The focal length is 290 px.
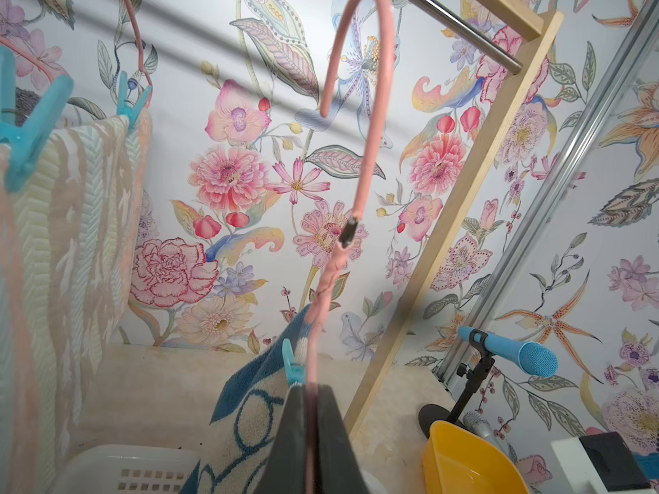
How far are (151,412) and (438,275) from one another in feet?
2.070

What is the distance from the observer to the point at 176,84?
0.390 metres

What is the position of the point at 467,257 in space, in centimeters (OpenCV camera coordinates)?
(33.6, 2.3, 72.6)

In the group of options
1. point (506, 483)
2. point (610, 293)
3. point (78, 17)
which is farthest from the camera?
point (610, 293)

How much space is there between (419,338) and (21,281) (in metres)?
0.787

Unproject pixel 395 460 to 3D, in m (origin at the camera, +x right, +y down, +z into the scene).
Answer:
(0.116, 0.357, 0.527)

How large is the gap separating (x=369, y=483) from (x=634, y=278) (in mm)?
597

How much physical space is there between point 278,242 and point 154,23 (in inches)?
13.65

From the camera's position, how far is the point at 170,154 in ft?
1.375

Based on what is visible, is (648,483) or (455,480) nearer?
(648,483)

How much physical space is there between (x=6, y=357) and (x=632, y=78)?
1.008 metres

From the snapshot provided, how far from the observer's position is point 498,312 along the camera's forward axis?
783 mm

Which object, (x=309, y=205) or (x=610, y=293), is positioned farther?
(x=610, y=293)

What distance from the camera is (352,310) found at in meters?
0.664

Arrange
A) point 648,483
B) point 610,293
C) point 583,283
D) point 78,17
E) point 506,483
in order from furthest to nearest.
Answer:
point 583,283 > point 610,293 > point 506,483 > point 78,17 > point 648,483

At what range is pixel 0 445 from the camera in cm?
14.6

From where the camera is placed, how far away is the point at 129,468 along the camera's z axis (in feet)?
0.917

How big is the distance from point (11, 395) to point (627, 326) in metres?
0.844

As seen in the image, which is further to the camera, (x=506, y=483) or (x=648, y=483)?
(x=506, y=483)

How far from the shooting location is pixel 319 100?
465 millimetres

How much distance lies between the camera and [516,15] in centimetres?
26.3

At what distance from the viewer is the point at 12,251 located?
0.133m

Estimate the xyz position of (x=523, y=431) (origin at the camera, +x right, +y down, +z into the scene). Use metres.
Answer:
(0.437, 0.390, 0.682)
